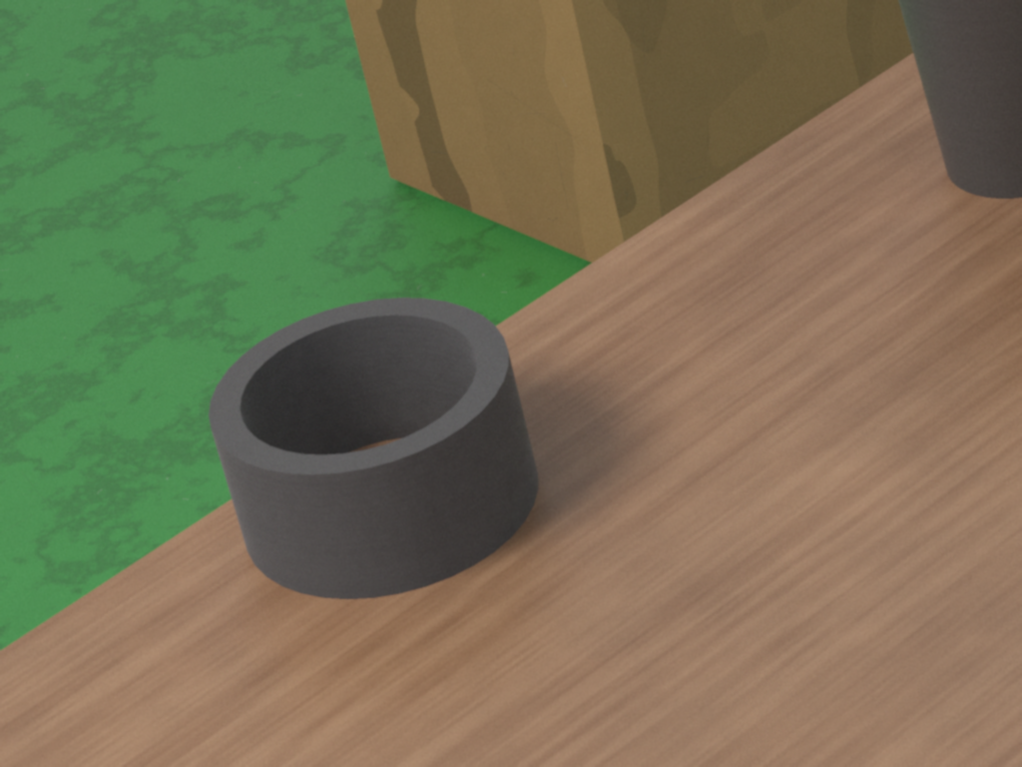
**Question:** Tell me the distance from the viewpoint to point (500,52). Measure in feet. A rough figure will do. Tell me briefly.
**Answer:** 9 feet from the camera.

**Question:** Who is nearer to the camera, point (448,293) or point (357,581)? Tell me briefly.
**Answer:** Point (357,581).

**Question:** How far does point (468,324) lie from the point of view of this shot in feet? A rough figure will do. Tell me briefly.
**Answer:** That's 4 feet.

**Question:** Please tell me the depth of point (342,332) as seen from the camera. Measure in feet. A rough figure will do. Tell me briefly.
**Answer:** Close to 4 feet.

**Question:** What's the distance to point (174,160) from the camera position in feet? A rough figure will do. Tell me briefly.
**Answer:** Estimated at 10 feet.

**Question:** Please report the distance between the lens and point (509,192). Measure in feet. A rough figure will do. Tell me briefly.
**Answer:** 9 feet, roughly.

